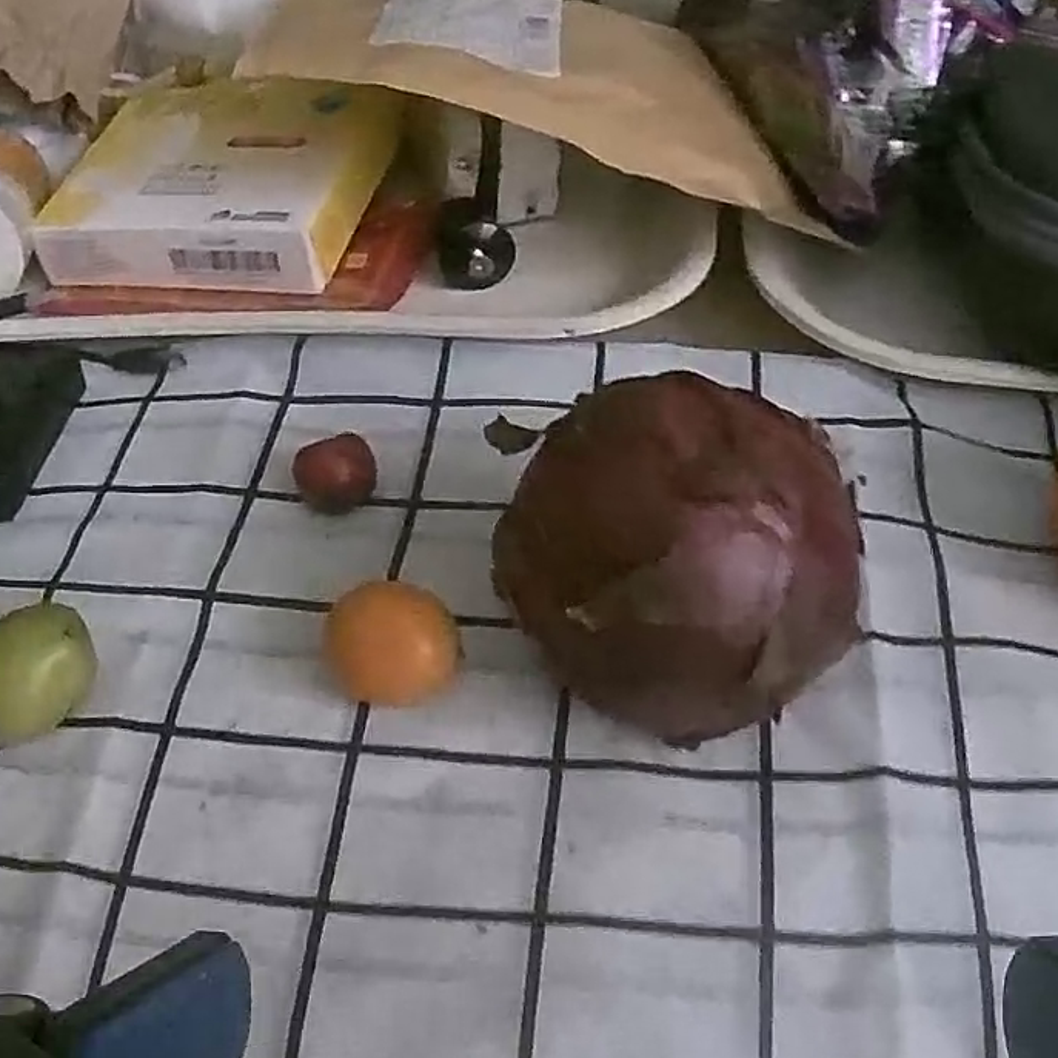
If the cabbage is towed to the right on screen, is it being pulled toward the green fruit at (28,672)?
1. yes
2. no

2. no

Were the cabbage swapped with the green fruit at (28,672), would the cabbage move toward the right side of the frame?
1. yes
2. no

2. no

